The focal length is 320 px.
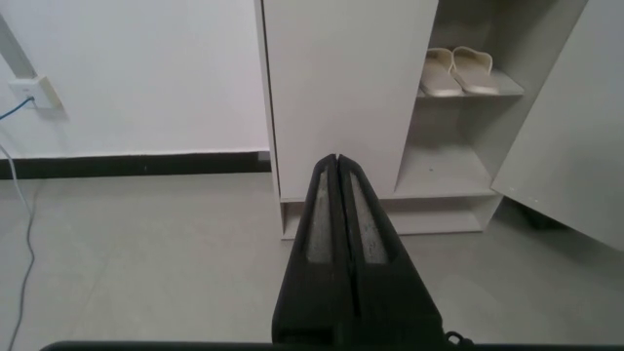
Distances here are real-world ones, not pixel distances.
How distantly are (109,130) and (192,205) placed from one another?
258 millimetres

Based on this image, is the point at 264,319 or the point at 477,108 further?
the point at 477,108

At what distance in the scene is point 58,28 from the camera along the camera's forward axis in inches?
23.29

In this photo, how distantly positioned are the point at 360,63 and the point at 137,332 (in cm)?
56.0

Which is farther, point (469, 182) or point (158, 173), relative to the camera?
point (158, 173)

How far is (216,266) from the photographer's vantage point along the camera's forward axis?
2.082 ft

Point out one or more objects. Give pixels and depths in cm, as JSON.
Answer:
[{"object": "black skirting strip", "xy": [136, 163], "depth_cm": 79.1}]

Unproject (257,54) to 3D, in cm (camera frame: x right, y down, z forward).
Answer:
(-10.7, -25.2, 64.2)

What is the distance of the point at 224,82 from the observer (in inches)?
26.71

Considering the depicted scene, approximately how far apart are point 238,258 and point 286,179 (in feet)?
0.71

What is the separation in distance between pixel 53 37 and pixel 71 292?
1.590 ft

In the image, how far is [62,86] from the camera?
0.66 m

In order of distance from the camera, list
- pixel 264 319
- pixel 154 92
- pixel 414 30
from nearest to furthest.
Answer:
pixel 414 30 < pixel 264 319 < pixel 154 92

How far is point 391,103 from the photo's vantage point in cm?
46.8

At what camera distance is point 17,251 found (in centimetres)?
67.3

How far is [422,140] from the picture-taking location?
73.0 centimetres

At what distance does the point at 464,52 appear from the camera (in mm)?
570

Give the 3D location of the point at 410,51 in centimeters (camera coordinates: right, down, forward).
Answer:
(13.1, -16.8, 41.7)
